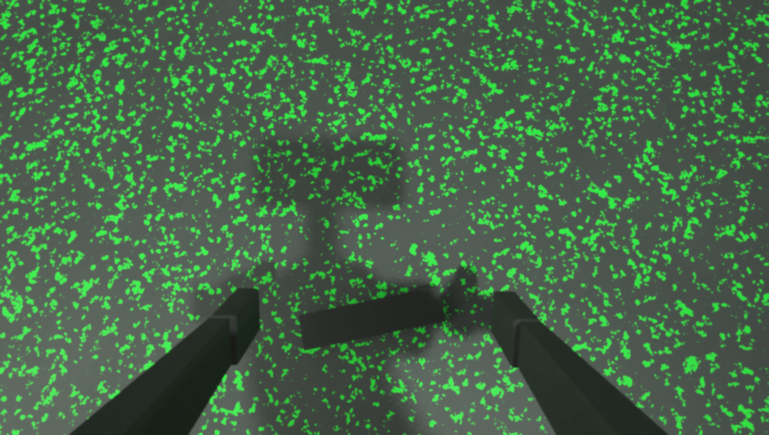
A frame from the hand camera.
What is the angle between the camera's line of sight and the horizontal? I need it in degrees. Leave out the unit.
77

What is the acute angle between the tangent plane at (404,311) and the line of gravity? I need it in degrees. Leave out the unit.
90

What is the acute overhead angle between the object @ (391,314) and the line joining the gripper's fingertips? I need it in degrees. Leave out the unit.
12

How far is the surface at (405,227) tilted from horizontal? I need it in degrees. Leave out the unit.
0

